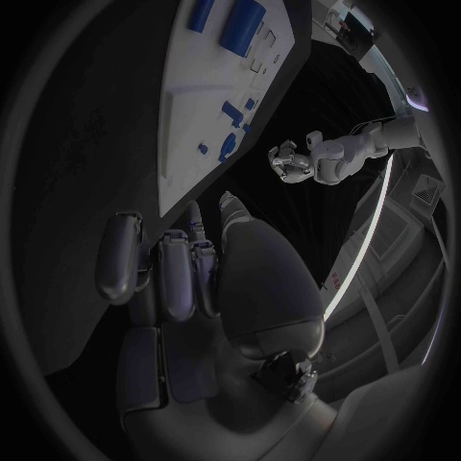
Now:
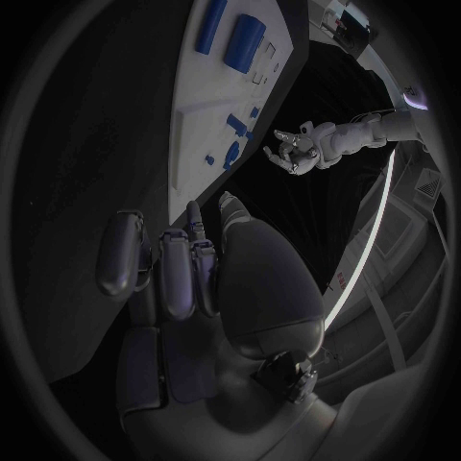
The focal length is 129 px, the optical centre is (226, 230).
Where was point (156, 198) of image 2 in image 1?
[144, 187]
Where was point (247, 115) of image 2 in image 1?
[244, 106]
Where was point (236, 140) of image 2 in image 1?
[233, 132]
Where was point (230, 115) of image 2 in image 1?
[226, 103]
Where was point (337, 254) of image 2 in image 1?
[332, 255]
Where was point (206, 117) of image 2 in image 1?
[198, 101]
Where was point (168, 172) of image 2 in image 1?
[158, 159]
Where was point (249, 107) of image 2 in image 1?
[247, 97]
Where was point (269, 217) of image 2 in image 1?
[265, 214]
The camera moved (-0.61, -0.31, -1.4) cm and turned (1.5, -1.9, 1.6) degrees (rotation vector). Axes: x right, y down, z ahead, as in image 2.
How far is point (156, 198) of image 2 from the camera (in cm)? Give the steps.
In image 1: (144, 187)
Lens distortion: too large to triangulate
Estimated depth ≈ 19.0 cm
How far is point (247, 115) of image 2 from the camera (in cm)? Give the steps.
In image 1: (244, 106)
Lens distortion: too large to triangulate
Estimated depth ≈ 28.3 cm
